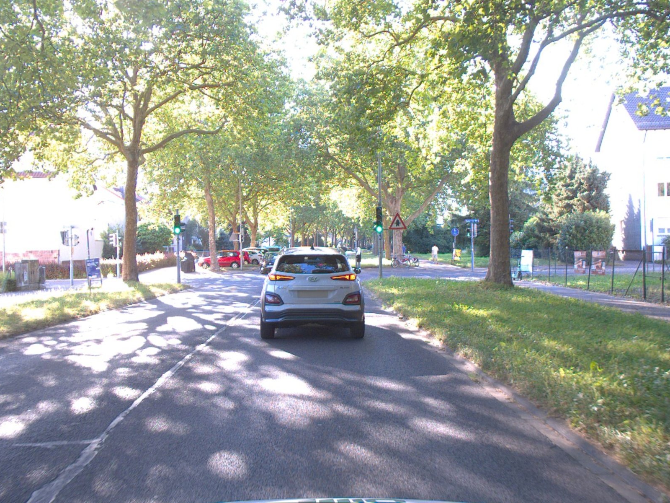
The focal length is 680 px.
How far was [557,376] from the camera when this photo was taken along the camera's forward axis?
22.6 feet

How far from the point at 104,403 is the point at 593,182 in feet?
174

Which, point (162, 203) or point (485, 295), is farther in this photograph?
point (162, 203)

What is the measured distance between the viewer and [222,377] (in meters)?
8.31

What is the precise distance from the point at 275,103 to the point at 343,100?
5.80 m

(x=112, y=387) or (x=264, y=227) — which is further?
(x=264, y=227)

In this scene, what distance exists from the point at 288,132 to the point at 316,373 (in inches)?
1600

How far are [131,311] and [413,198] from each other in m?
56.0

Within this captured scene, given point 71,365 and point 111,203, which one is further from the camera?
point 111,203

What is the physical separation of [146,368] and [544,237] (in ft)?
187

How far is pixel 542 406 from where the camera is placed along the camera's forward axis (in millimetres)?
6555

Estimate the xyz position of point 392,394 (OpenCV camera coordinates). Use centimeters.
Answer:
(61, 145, 725)

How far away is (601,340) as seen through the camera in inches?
357

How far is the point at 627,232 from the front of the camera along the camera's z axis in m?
59.0

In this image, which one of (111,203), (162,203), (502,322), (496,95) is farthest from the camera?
(111,203)

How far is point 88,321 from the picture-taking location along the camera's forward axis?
15483 millimetres

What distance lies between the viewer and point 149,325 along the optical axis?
14.4m

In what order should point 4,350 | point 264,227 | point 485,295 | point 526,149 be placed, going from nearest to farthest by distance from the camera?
point 4,350 < point 485,295 < point 526,149 < point 264,227

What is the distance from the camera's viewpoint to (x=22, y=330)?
1299 cm

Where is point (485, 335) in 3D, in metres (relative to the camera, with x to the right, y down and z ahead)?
(2.38, 1.27, 10.82)

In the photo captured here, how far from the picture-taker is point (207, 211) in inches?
2511

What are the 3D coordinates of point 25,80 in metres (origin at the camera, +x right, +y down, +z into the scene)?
(-7.64, -4.03, 16.48)

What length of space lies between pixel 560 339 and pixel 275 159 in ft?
163
